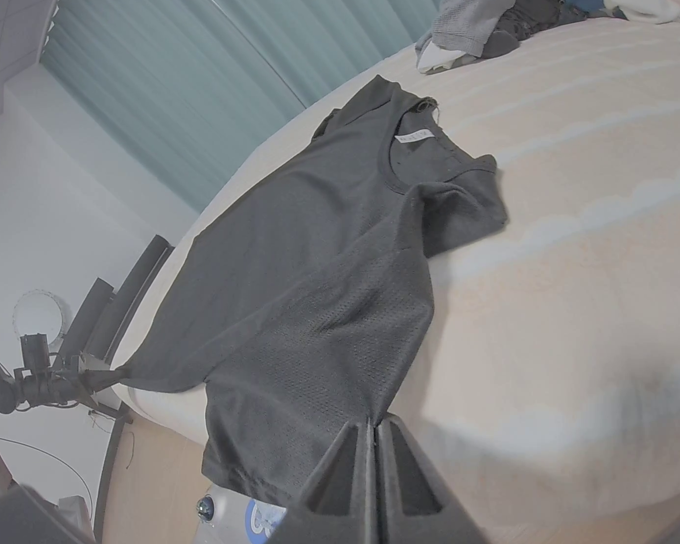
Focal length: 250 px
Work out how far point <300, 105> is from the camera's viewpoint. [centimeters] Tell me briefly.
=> 158.6 cm or so.
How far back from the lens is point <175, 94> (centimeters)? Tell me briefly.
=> Roughly 155.7 cm.
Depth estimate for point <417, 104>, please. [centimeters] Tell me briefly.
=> Looks like 26.7 cm.
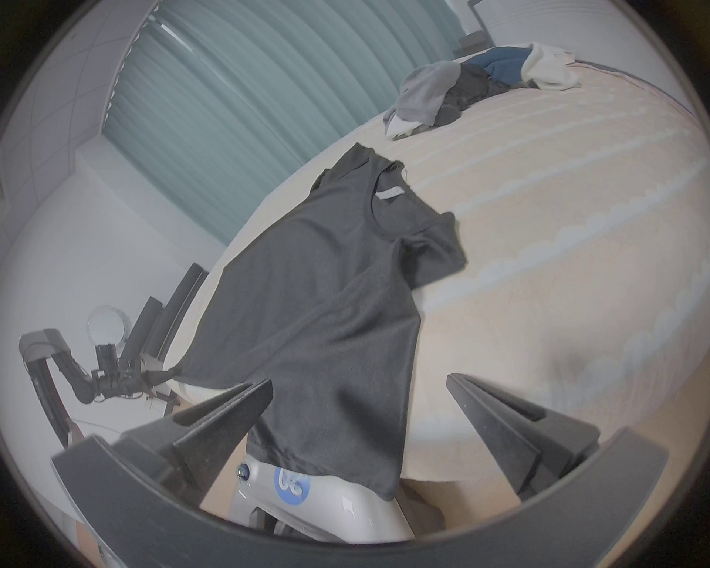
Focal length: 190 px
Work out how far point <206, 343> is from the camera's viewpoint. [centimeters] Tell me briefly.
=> 33.7 cm or so.
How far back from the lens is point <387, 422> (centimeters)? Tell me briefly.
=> Roughly 9.3 cm.
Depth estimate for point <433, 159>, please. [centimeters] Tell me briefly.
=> Looks like 22.7 cm.
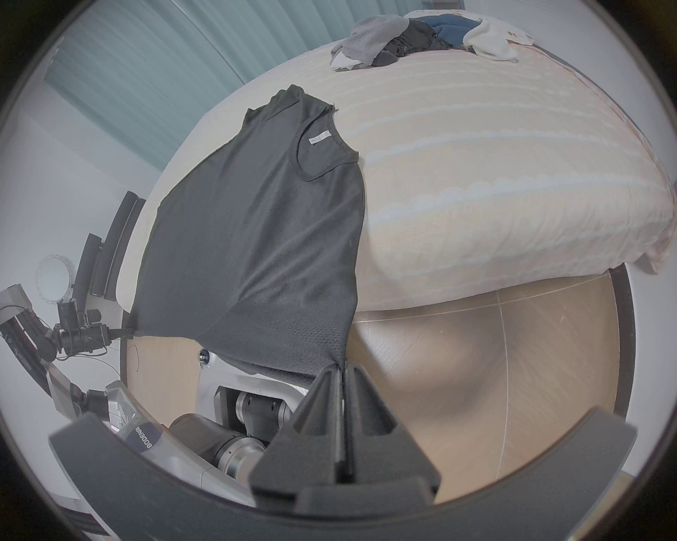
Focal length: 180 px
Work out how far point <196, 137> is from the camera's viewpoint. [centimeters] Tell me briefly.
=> 62.9 cm or so.
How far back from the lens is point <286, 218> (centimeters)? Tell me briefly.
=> Roughly 18.8 cm.
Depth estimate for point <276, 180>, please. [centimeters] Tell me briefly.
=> Looks like 20.6 cm.
